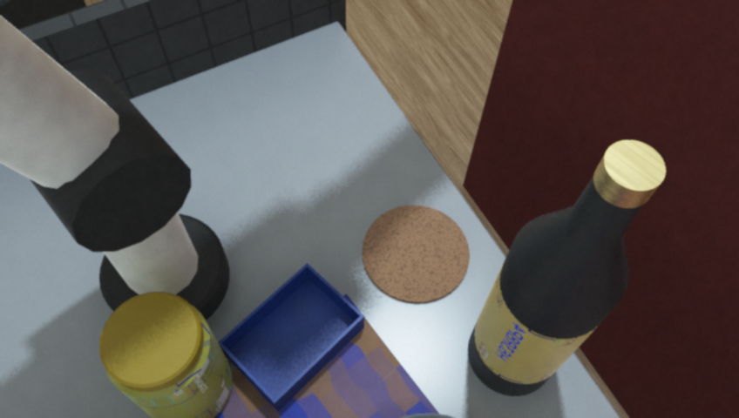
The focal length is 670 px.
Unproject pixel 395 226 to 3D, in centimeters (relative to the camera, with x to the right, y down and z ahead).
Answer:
(2.5, 1.7, 64.6)

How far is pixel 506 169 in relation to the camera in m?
1.187

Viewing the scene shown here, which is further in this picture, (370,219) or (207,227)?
(370,219)

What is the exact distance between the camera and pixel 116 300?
56.9cm

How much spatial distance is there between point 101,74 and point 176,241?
14.1cm

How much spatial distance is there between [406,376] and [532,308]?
0.627 feet

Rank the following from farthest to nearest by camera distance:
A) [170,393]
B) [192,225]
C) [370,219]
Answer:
[370,219] > [192,225] > [170,393]

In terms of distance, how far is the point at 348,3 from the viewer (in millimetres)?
1654

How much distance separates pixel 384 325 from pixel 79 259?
0.294 metres

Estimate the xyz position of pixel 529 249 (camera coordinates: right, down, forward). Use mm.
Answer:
(99, 25, 412)

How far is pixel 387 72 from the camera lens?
60.80 inches

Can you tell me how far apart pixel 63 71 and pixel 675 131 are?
664mm

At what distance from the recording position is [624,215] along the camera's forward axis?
1.126ft

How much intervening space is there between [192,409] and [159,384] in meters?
0.071

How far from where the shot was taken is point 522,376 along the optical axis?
0.520 meters

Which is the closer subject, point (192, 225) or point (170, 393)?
point (170, 393)

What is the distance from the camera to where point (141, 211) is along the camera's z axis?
43.6 cm

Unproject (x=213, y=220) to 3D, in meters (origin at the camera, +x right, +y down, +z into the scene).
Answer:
(-0.152, 0.011, 0.650)

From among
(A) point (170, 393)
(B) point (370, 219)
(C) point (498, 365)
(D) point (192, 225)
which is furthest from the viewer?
(B) point (370, 219)

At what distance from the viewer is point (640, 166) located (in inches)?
12.91

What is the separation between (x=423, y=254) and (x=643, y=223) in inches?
16.44

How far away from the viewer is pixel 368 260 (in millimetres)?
627
